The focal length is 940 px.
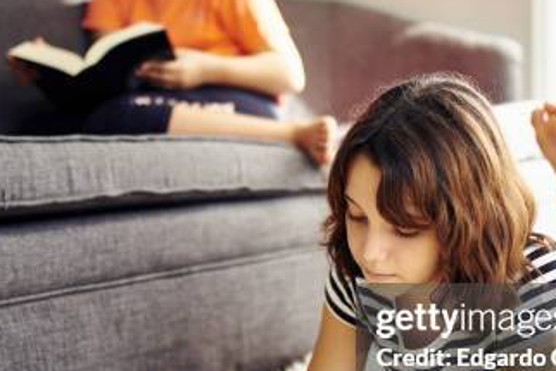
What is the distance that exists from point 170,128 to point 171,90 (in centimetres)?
17

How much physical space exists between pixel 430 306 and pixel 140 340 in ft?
1.84

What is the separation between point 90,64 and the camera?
5.57ft

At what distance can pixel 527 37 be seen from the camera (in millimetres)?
2591

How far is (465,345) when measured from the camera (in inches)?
37.9

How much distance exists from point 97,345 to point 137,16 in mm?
941

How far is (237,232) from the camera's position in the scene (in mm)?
1533

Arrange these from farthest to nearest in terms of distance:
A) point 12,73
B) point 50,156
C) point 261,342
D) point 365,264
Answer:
point 12,73 → point 261,342 → point 50,156 → point 365,264

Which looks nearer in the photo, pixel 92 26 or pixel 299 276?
pixel 299 276

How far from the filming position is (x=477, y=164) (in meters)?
0.89

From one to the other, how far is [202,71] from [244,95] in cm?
9

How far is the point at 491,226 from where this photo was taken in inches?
35.1

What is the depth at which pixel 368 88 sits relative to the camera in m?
2.43

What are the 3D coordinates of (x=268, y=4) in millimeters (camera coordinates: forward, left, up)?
(1991, 20, 379)

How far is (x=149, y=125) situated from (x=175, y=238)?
29 cm

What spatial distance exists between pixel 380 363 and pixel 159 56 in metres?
0.88

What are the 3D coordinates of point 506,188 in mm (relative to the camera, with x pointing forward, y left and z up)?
(909, -219, -3)

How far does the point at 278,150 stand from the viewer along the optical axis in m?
1.61

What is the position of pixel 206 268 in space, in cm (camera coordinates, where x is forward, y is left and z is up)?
(148, 11, -13)

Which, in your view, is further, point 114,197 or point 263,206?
point 263,206

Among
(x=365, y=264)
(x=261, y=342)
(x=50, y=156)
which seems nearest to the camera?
(x=365, y=264)

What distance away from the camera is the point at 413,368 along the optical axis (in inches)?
39.8

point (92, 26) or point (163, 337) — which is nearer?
point (163, 337)
